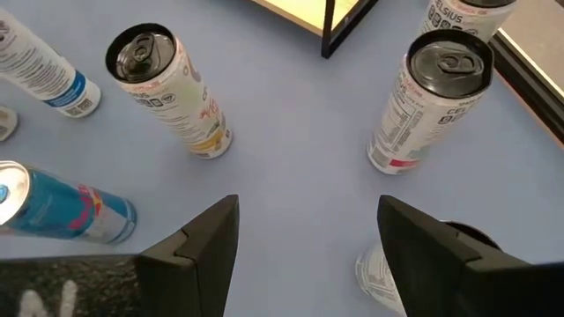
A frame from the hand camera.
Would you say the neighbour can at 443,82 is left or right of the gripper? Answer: Right.
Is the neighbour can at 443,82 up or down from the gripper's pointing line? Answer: Up.
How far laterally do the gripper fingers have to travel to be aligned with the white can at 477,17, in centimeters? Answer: 12.5 cm right.
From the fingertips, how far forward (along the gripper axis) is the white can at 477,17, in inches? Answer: About 5.1 in.
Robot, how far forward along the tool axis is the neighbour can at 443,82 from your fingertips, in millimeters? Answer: About 89 mm.
